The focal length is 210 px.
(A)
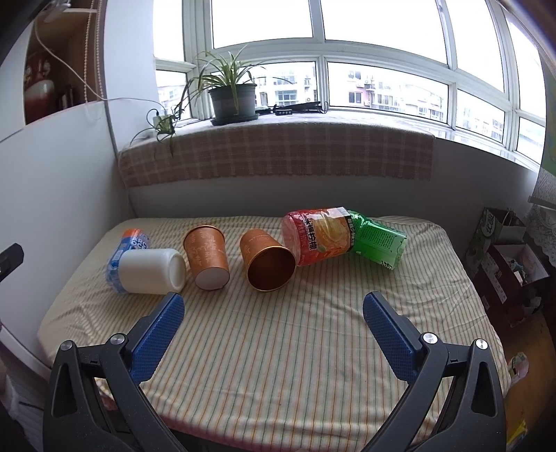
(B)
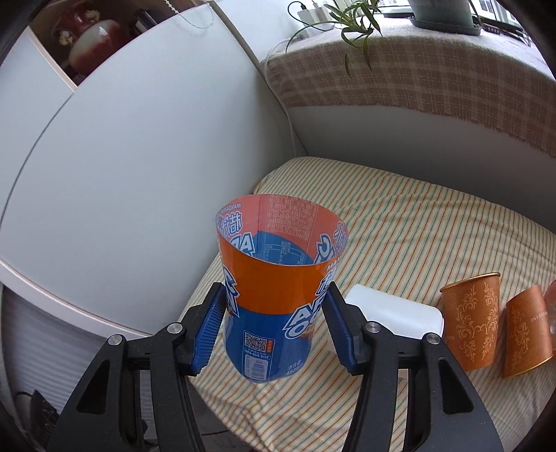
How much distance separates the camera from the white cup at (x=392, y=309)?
about 14.9 centimetres

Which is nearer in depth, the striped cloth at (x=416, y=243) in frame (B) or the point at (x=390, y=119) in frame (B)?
the striped cloth at (x=416, y=243) in frame (B)

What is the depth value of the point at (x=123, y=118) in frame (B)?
about 24.7 centimetres

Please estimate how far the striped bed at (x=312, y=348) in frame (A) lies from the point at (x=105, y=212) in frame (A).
about 68.0 centimetres

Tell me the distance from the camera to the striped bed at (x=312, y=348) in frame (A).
about 22.1 centimetres

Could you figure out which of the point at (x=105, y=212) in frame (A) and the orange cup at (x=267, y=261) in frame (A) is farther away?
the point at (x=105, y=212) in frame (A)

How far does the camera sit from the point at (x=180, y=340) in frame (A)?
about 23.4 centimetres

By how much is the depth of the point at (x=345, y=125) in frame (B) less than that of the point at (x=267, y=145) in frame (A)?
9.5 centimetres

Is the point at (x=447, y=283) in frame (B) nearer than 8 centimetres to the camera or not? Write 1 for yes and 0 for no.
0

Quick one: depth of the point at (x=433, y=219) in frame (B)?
about 22.3 centimetres

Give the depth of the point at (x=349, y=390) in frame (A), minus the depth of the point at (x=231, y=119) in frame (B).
-21.8 centimetres

